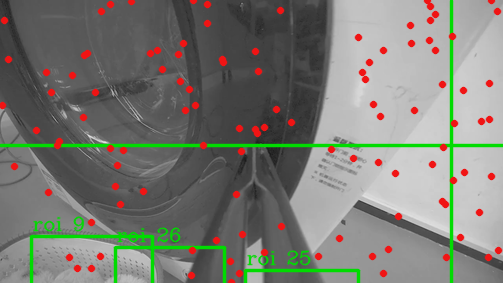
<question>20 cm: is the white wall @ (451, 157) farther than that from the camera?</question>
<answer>yep</answer>
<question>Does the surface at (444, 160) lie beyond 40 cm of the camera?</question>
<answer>yep</answer>
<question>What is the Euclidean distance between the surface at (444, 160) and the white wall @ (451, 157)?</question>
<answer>2.2 cm</answer>
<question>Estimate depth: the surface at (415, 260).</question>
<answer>64.3 cm</answer>
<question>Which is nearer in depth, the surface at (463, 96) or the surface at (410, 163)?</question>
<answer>the surface at (463, 96)</answer>
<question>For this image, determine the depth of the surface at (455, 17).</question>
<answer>9.2 cm</answer>
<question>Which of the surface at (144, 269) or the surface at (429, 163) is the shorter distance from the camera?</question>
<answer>the surface at (144, 269)</answer>
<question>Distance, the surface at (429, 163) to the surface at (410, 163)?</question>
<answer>5.5 cm</answer>
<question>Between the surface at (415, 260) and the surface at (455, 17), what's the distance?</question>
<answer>88.1 cm</answer>
